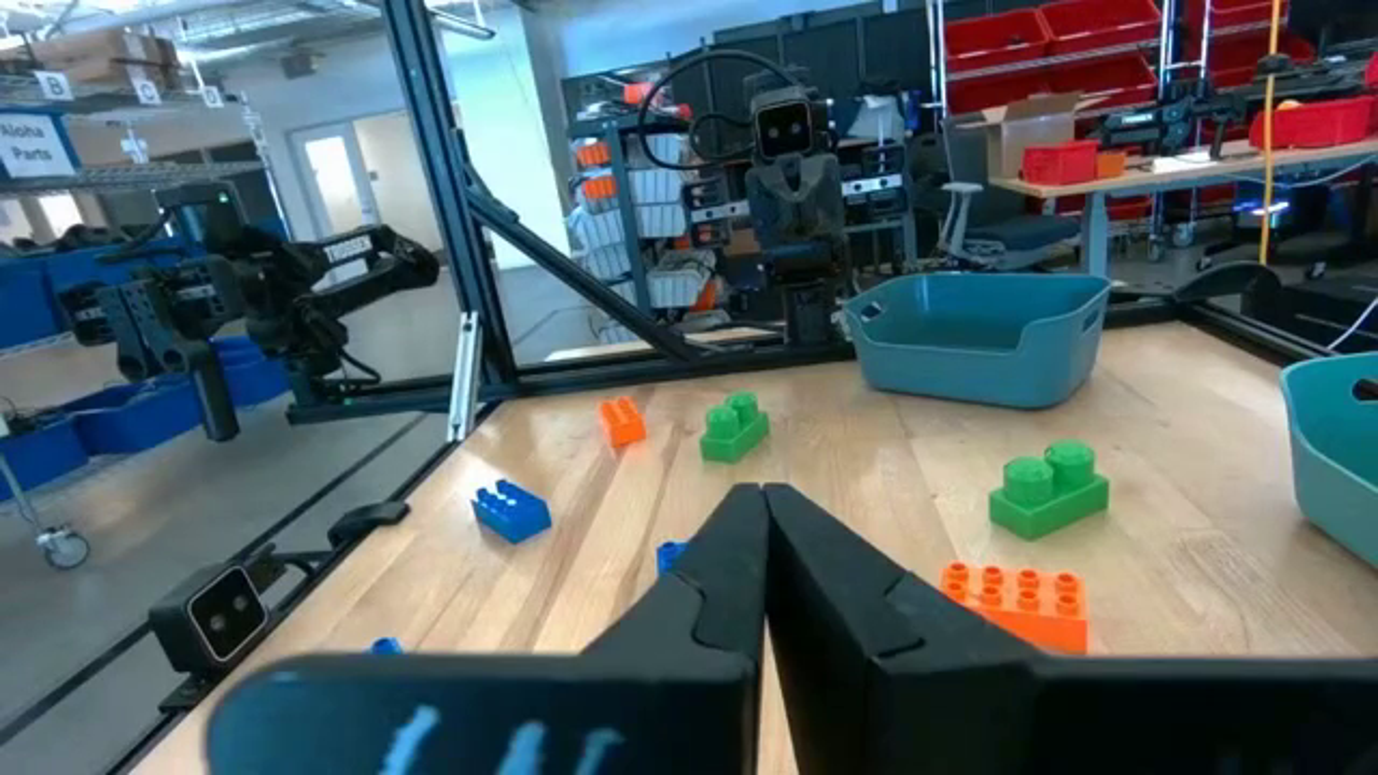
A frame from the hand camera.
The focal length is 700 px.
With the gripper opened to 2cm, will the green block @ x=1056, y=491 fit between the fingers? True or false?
False.

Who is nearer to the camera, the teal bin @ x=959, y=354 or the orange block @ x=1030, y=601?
orange block

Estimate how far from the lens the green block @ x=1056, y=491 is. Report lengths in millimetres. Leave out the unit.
396

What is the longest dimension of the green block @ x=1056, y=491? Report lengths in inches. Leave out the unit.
2.4

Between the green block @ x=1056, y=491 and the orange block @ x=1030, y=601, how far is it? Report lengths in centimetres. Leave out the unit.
10.4

